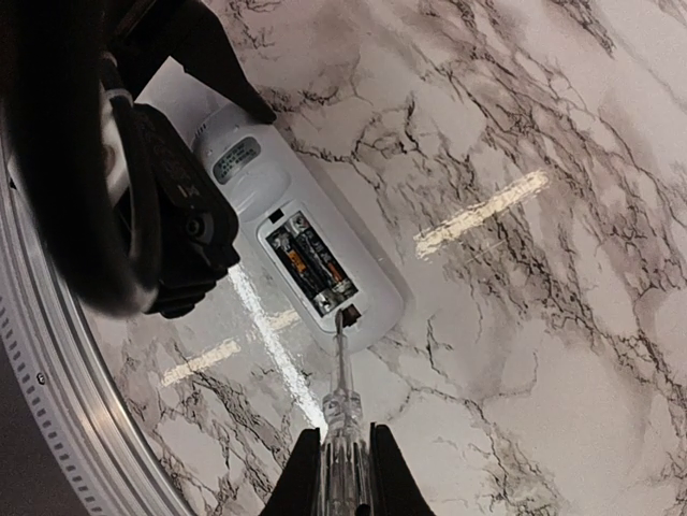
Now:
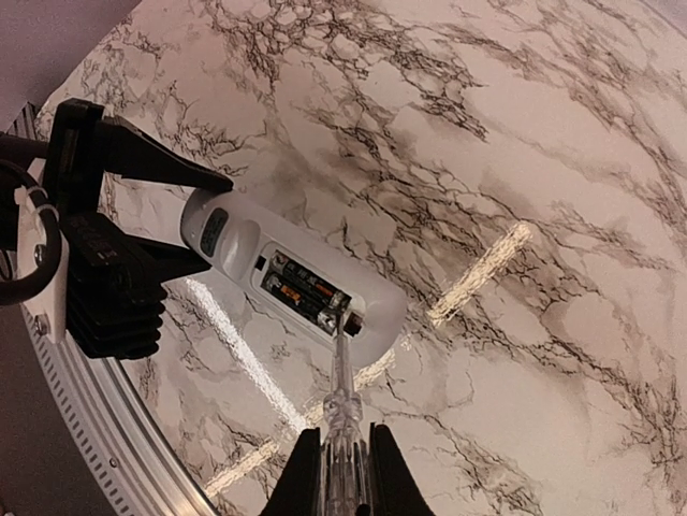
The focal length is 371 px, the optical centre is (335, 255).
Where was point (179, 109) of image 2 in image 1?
out of view
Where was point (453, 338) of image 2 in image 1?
[530, 302]
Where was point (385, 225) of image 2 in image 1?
[471, 118]
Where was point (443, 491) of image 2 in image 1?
[459, 497]
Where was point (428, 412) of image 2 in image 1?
[472, 396]
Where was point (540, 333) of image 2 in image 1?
[629, 323]
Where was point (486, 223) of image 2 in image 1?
[601, 158]
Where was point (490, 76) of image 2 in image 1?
out of view
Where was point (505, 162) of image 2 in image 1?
[631, 91]
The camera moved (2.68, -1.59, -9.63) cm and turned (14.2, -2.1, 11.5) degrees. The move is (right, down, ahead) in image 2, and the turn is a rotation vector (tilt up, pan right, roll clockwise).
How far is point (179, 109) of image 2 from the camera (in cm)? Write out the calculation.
In image 1: out of view, so can't triangulate
Depth by eye ~ 35.6 cm
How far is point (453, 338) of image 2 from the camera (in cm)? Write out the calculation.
In image 1: (530, 302)
Lens distortion: too large to triangulate
Depth by eye ~ 25.3 cm
